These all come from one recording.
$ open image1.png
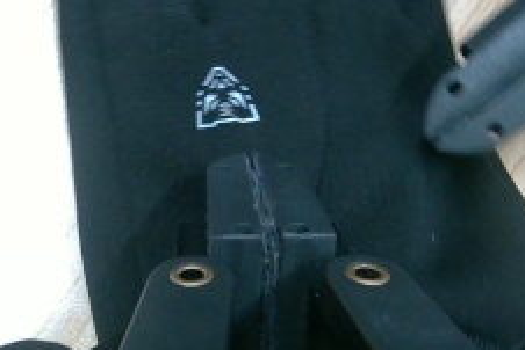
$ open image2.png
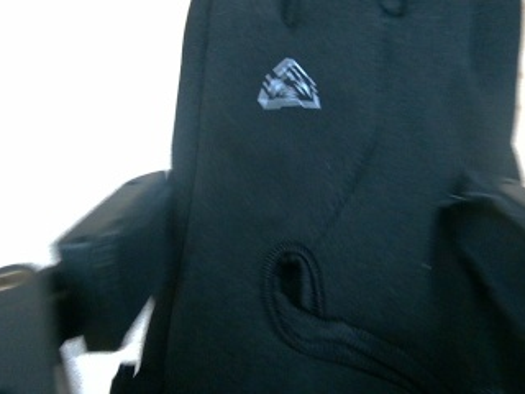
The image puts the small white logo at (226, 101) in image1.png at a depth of 5 inches.
